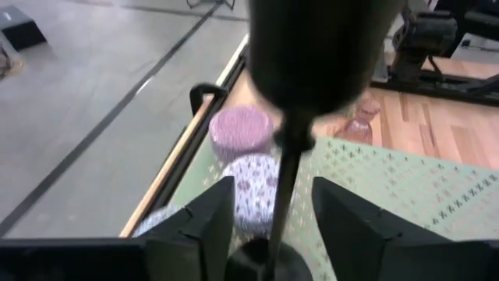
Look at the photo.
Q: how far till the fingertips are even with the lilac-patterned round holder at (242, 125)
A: Approx. 5.2 inches.
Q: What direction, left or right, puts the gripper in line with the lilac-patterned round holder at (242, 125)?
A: Left.
